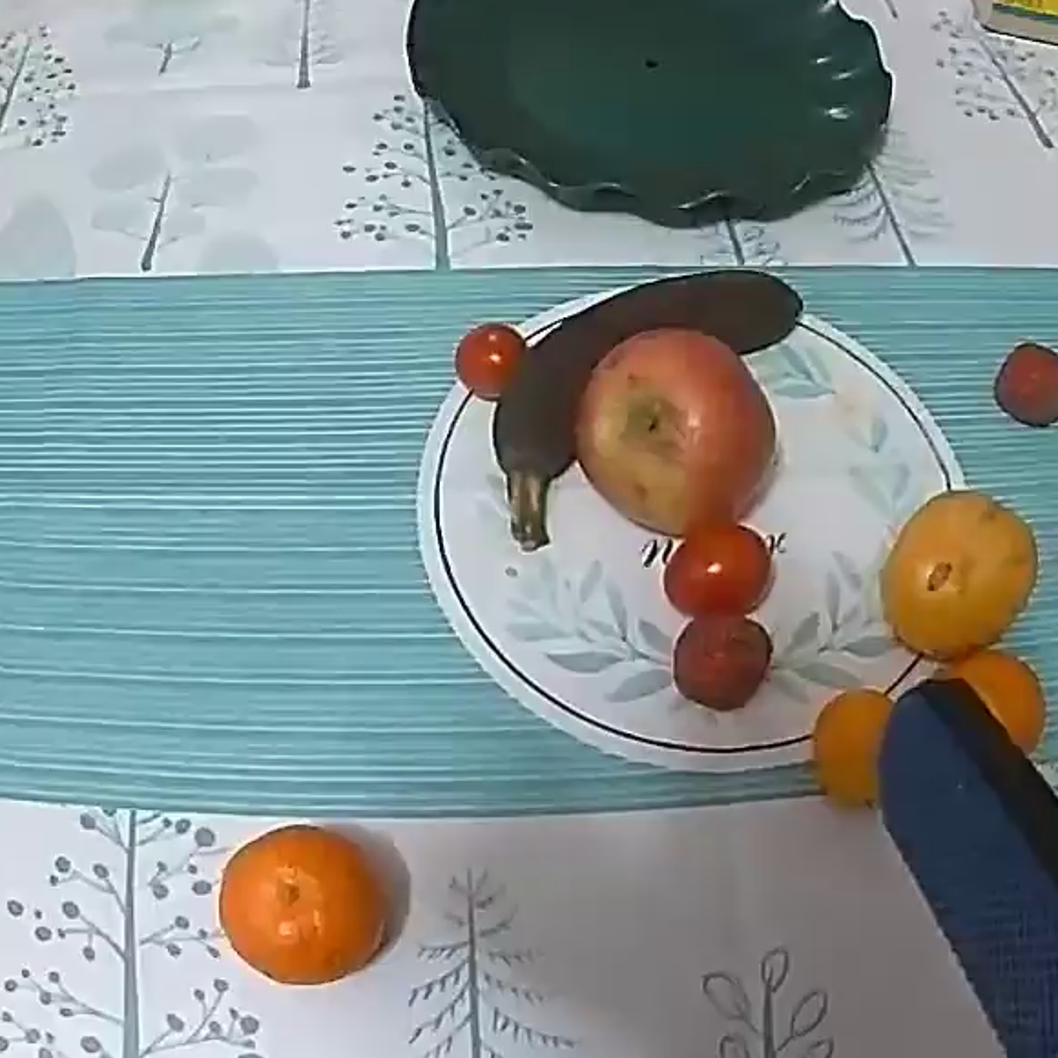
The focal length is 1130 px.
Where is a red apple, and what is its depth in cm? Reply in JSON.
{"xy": [675, 427], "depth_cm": 34.9}
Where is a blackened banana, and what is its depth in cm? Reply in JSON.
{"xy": [555, 389], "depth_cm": 39.6}
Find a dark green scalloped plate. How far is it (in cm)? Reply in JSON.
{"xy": [653, 81], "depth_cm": 54.7}
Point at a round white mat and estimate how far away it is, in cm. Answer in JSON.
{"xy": [863, 446], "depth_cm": 40.8}
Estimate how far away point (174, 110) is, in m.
0.554
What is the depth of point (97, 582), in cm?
38.3
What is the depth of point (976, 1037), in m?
0.266
